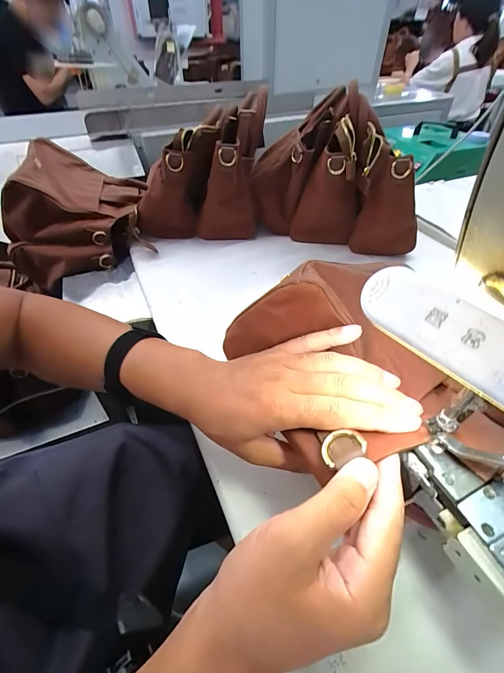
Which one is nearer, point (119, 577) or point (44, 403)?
point (119, 577)

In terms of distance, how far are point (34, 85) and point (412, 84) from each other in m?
2.277

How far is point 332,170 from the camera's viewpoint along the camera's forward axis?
511 millimetres

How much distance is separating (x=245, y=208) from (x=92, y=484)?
50.8 centimetres

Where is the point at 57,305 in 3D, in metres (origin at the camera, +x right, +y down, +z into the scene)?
(-0.209, -0.033, 0.345)

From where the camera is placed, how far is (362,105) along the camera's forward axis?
531 mm

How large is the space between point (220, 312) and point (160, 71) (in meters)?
1.836

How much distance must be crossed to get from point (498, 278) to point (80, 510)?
469mm

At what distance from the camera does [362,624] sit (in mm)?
151

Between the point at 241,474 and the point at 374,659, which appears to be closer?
the point at 374,659

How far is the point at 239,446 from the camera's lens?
0.825 feet

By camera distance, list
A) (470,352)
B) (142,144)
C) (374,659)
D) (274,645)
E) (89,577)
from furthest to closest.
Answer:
1. (142,144)
2. (89,577)
3. (374,659)
4. (274,645)
5. (470,352)

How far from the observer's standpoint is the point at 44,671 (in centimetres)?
30.4

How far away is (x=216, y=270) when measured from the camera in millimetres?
588

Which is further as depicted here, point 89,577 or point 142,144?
point 142,144

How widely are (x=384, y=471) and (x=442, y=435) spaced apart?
0.134 ft

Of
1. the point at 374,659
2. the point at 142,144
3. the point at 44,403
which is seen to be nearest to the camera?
the point at 374,659

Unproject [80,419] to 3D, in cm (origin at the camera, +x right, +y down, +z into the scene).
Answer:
(-37.5, 18.1, 70.5)

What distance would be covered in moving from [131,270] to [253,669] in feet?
1.924

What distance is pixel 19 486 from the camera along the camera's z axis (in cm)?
42.3

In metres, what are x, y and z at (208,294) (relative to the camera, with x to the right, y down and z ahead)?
(-0.081, -0.078, 0.597)

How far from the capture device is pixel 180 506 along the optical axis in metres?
0.427

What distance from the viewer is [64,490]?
1.348 ft
